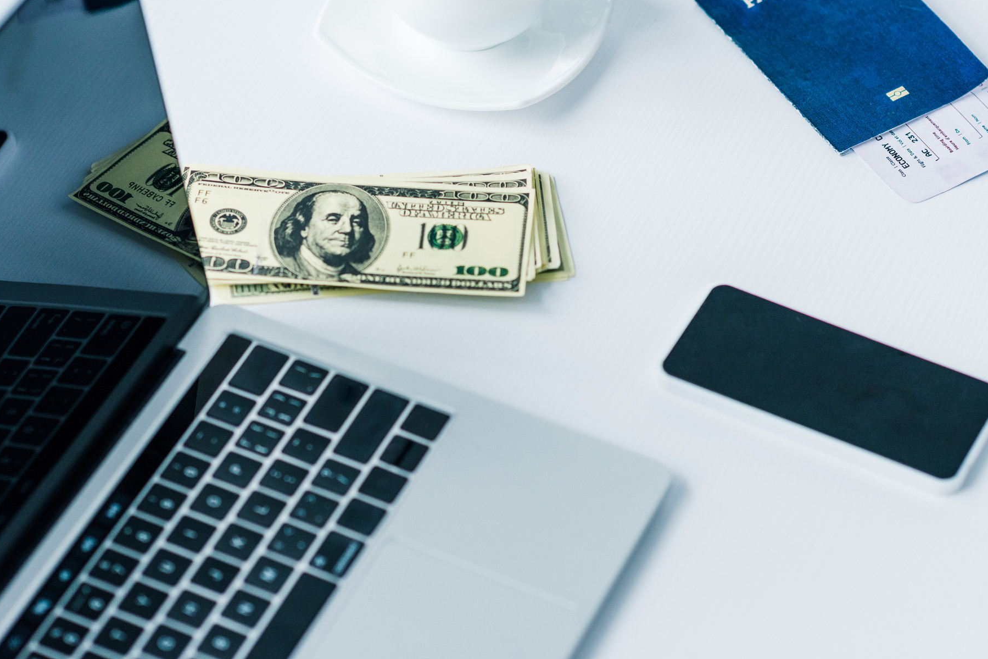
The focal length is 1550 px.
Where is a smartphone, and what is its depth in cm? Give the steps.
Pixel: (834, 389)
Endpoints: (683, 334), (983, 444)
Size in the image = sqrt((983 - 683)^2 + (444 - 334)^2) = 320 px
Actual size: about 13.1 cm
Distance from the camera = focal length * actual size / size in the image = 1550 * 13.1 / 320 = 63.5 cm
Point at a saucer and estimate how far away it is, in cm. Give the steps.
Pixel: (467, 72)
Endpoints: (315, 36), (599, 44)
Size in the image = sqrt((599 - 315)^2 + (44 - 36)^2) = 284 px
Actual size: about 13.4 cm
Distance from the camera = focal length * actual size / size in the image = 1550 * 13.4 / 284 = 73.1 cm
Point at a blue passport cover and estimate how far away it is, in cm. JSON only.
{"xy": [844, 38], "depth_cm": 74.8}
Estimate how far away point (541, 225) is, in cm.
68.3
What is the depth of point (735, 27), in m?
0.749
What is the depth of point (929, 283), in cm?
67.0
